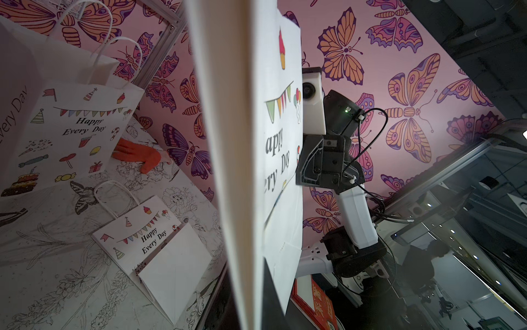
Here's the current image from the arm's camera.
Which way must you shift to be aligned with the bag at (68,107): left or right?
left
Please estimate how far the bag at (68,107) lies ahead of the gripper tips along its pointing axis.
10.4 in
